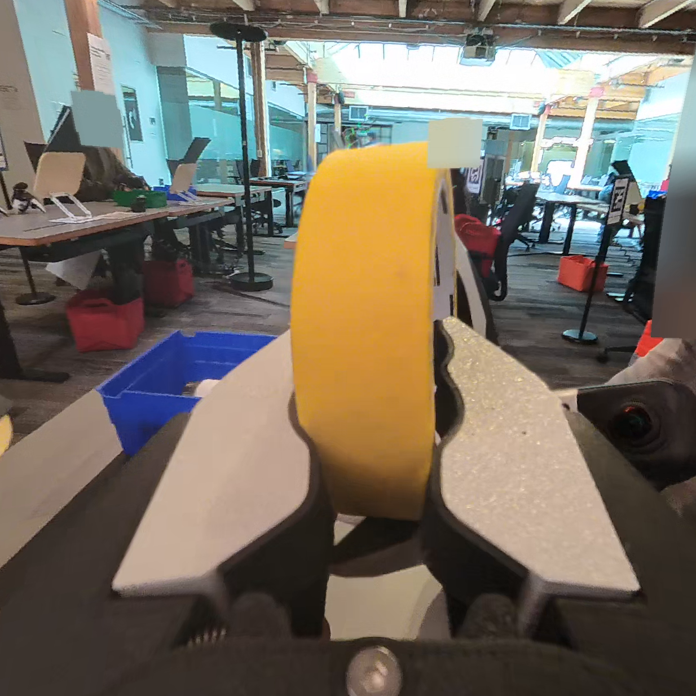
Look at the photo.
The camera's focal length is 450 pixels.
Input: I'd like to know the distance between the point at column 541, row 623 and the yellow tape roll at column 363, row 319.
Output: 5.3cm
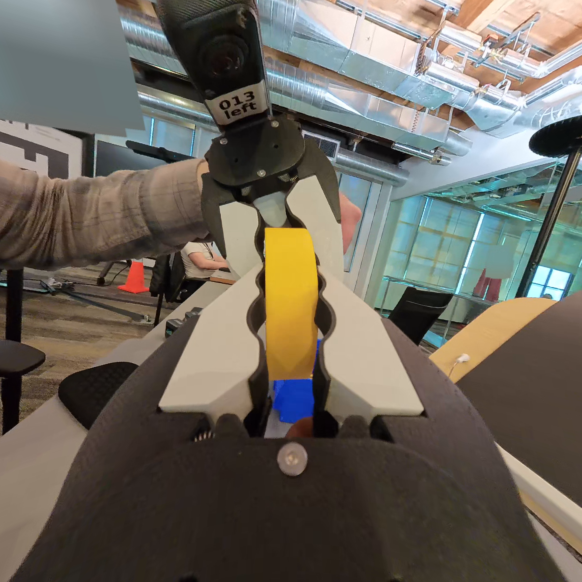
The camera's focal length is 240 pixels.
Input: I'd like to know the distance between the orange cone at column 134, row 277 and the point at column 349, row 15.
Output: 361.7cm
